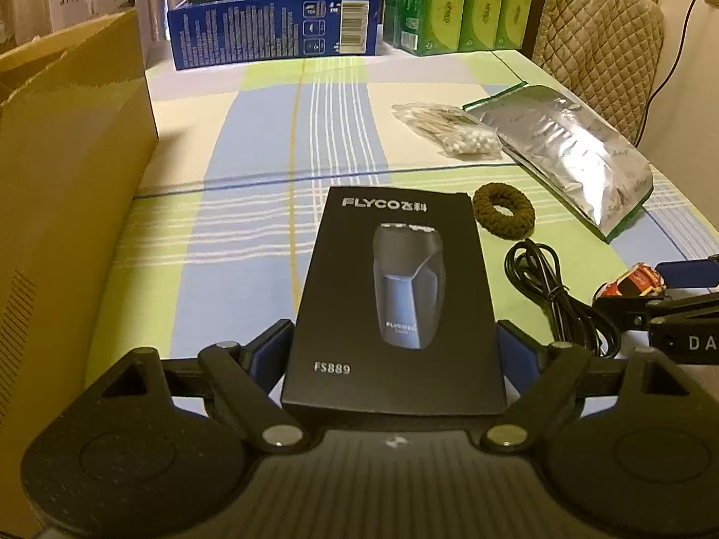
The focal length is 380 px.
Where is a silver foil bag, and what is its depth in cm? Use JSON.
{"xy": [592, 168], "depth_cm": 27.5}
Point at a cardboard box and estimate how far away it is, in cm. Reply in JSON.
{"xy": [287, 24], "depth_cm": 42.8}
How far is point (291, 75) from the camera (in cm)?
41.9
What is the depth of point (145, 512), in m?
0.04
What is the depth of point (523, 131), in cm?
31.8
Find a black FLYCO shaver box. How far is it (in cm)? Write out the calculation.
Position in the image: (395, 328)
Edges: (300, 307), (491, 307)
Span in pixels = 491 - 300 = 191 px
Actual span ≈ 7.0 cm
Distance from the camera = focal length × actual span / span in pixels = 380 × 7.0 / 191 = 13.9 cm
